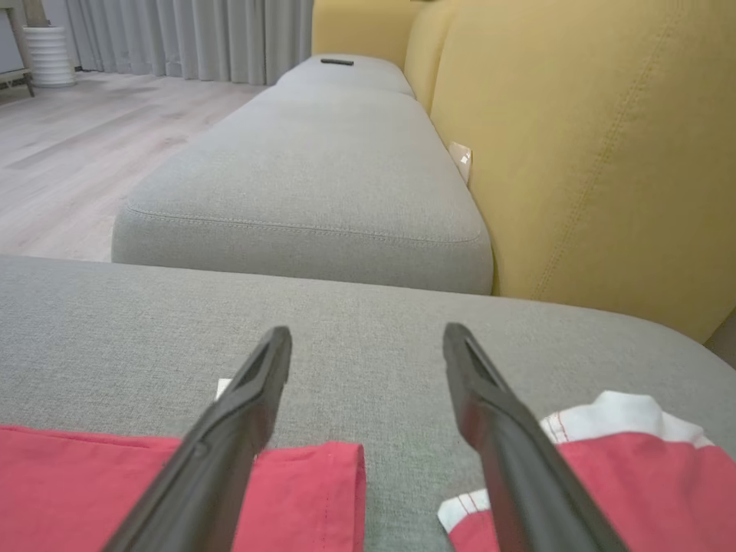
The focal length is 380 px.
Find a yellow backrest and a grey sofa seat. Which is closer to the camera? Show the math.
Yellow backrest: pixel (648, 116), depth ≈ 35.5 cm
Grey sofa seat: pixel (315, 190), depth ≈ 54.7 cm
Depths: 35.5 < 54.7
Answer: yellow backrest
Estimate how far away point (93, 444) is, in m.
0.178
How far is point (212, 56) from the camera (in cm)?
309.7
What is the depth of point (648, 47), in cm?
34.1
